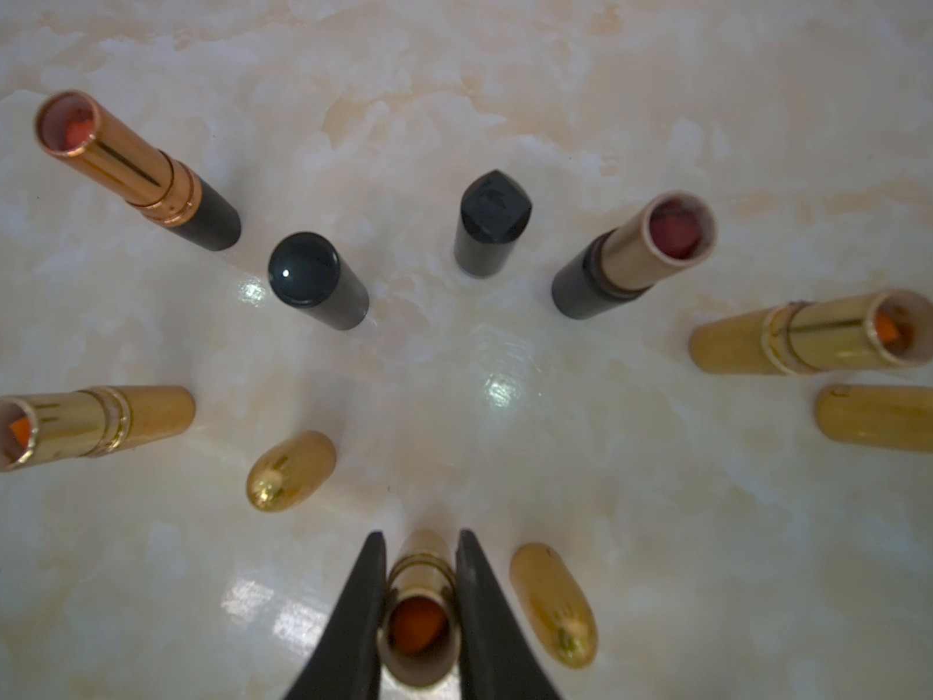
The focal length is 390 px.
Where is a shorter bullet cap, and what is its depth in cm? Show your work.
Location: (290, 470)
Opposite edges: (275, 446), (306, 497)
Apparent size = √((306 − 275)² + (497 − 446)²) = 60 px
Real size ≈ 1.8 cm
Depth = focal length × real size ÷ apparent size = 390 × 1.8 ÷ 60 = 11.7 cm
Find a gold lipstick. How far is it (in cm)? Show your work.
Location: (418, 630)
Opposite edges: (385, 602), (458, 615)
Apparent size = √((458 − 385)² + (615 − 602)²) = 74 px
Real size ≈ 1.4 cm
Depth = focal length × real size ÷ apparent size = 390 × 1.4 ÷ 74 = 7.4 cm
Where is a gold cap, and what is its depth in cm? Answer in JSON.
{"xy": [554, 605], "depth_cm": 10.7}
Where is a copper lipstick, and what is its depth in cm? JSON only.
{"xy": [140, 170], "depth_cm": 10.4}
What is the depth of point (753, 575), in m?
0.135
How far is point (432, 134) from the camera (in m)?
0.158
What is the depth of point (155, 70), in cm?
16.5
